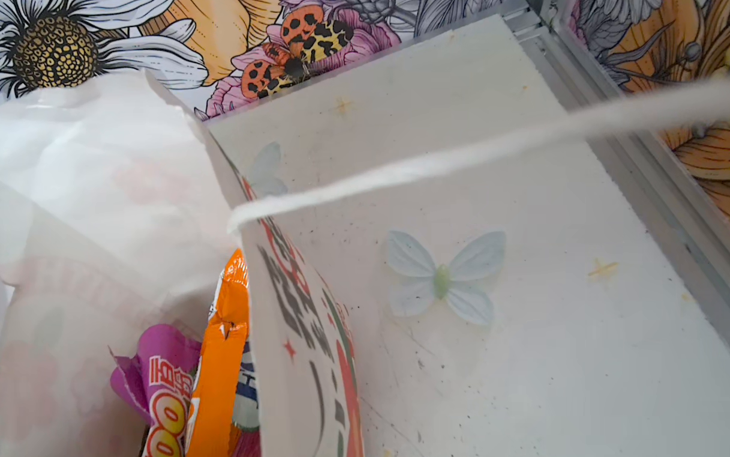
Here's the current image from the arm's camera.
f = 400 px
- distance from the magenta plastic packet at pixel <158, 445> to the point at <526, 375>?
- approx. 276mm
- How far off is the magenta plastic packet at pixel <158, 445> from whoever took this picture?
- approx. 172mm
- Give the range difference of the point at <256, 44> relative to the point at <518, 369>.
- approx. 164mm
- Find the depth of the point at <135, 387>.
- approx. 189mm
- Determine whether the point at <526, 375> is located at a distance greater than 200mm from the camera. Yes or no?
- yes
- What's the depth to the point at <724, 340>?
- approx. 340mm
